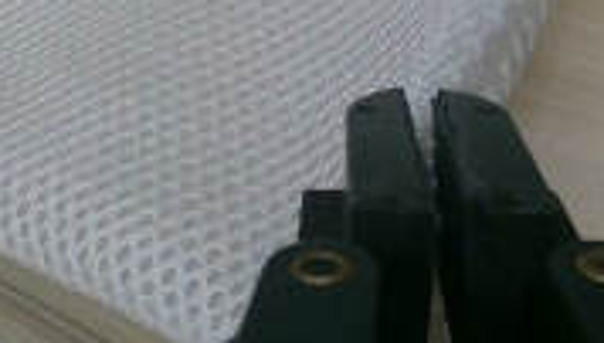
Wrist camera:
In camera coordinates, pixel (x=592, y=171) has a depth of 151 mm.
As for pixel (x=581, y=300) and pixel (x=534, y=117), the farther away is pixel (x=534, y=117).
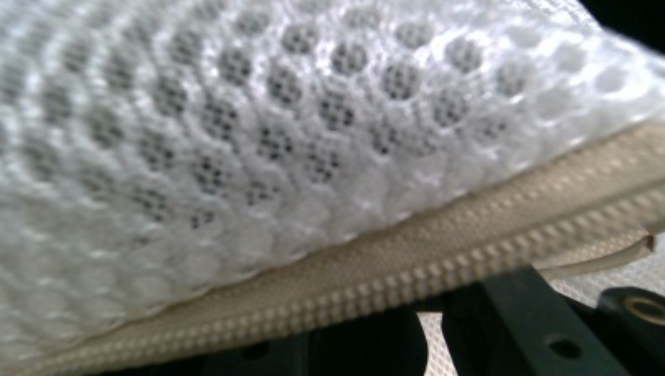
In camera coordinates, pixel (x=380, y=187) has a depth of 58 mm.
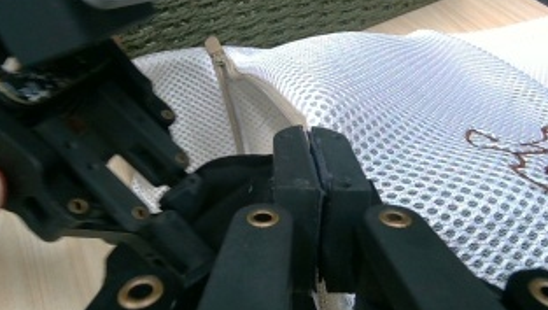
In camera coordinates, pixel (x=457, y=277) has a depth of 57 mm.
